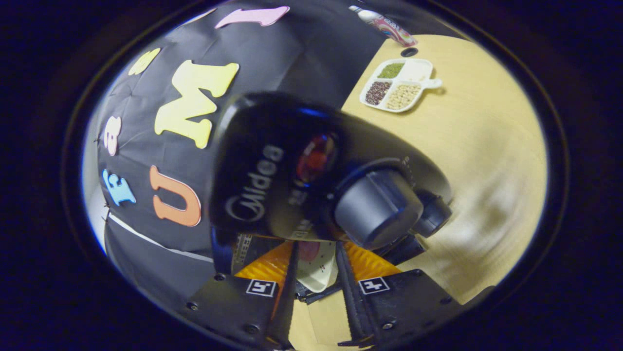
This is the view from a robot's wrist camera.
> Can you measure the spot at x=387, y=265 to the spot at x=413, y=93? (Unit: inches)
10.3 in
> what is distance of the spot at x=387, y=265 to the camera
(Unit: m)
0.074 m
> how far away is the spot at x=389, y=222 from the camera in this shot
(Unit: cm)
4.0 cm
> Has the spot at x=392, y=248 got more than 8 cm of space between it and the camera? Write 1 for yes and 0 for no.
1
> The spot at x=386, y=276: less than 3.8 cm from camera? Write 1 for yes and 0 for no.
0
